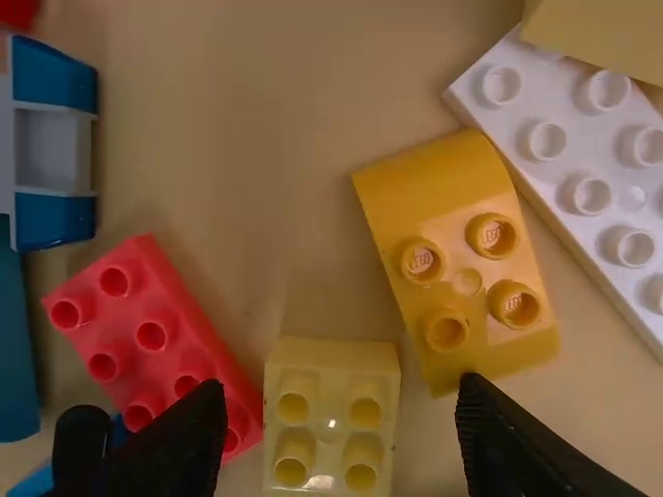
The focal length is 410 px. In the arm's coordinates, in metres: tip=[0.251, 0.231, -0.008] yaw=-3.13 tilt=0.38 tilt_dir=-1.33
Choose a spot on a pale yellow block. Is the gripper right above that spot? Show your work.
Pale yellow block: at (330, 414)
Spot straight below the gripper: (342, 397)
Error right in the picture: about -0.003 m
Error up in the picture: about -0.004 m
Picture right, in the arm's axes = (cos(yaw), sin(yaw)) = (cos(-3.13), sin(-3.13)) = (-1.000, -0.012)
Picture up, in the arm's axes = (-sin(yaw), cos(yaw)) = (0.012, -1.000)
Move = error right * picture right + error up * picture up = -0.003 * (-1.000, -0.012) + (-0.004) * (0.012, -1.000) = (0.003, 0.004) m
Goal = tip + move = (0.251, 0.231) + (0.003, 0.004) = (0.254, 0.235) m
Distance to move = sqrt(0.003^2 + 0.004^2) = 0.005 m
Lined up (within 0.02 m)? 0.005 < 0.02, so yes
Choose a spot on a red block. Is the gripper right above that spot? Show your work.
Red block: at (155, 331)
Spot straight below the gripper: (342, 397)
Error right in the picture: about -0.050 m
Error up in the picture: about 0.013 m
Picture right, in the arm's axes = (cos(yaw), sin(yaw)) = (cos(-3.13), sin(-3.13)) = (-1.000, -0.012)
Picture up, in the arm's axes = (-sin(yaw), cos(yaw)) = (0.012, -1.000)
Move = error right * picture right + error up * picture up = -0.050 * (-1.000, -0.012) + 0.013 * (0.012, -1.000) = (0.050, -0.012) m
Goal = tip + move = (0.251, 0.231) + (0.050, -0.012) = (0.301, 0.219) m
Distance to move = sqrt(0.050^2 + (-0.012)^2) = 0.051 m
Lined up (within 0.02 m)? 0.051 >= 0.02, so no
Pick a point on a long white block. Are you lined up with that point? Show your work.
Long white block: at (580, 166)
Spot straight below the gripper: (342, 397)
Error right in the picture: about 0.057 m
Error up in the picture: about 0.054 m
Picture right, in the arm's axes = (cos(yaw), sin(yaw)) = (cos(-3.13), sin(-3.13)) = (-1.000, -0.012)
Picture up, in the arm's axes = (-sin(yaw), cos(yaw)) = (0.012, -1.000)
Move = error right * picture right + error up * picture up = 0.057 * (-1.000, -0.012) + 0.054 * (0.012, -1.000) = (-0.056, -0.055) m
Goal = tip + move = (0.251, 0.231) + (-0.056, -0.055) = (0.195, 0.176) m
Distance to move = sqrt((-0.056)^2 + (-0.055)^2) = 0.078 m
Lined up (within 0.02 m)? 0.078 >= 0.02, so no
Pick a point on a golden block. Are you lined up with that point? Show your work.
Golden block: at (456, 259)
Spot straight below the gripper: (342, 397)
Error right in the picture: about 0.025 m
Error up in the picture: about 0.033 m
Picture right, in the arm's axes = (cos(yaw), sin(yaw)) = (cos(-3.13), sin(-3.13)) = (-1.000, -0.012)
Picture up, in the arm's axes = (-sin(yaw), cos(yaw)) = (0.012, -1.000)
Move = error right * picture right + error up * picture up = 0.025 * (-1.000, -0.012) + 0.033 * (0.012, -1.000) = (-0.025, -0.033) m
Goal = tip + move = (0.251, 0.231) + (-0.025, -0.033) = (0.226, 0.198) m
Distance to move = sqrt((-0.025)^2 + (-0.033)^2) = 0.041 m
Lined up (within 0.02 m)? 0.041 >= 0.02, so no
